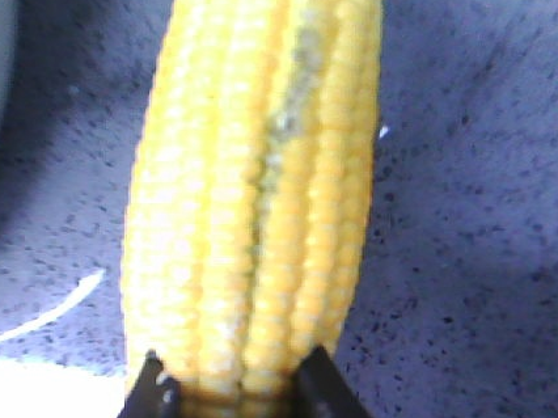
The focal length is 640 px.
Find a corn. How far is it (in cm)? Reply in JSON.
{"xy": [249, 195], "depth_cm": 9.3}
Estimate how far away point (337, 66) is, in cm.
9.6
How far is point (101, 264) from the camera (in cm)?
20.7
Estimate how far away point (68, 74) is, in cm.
21.6
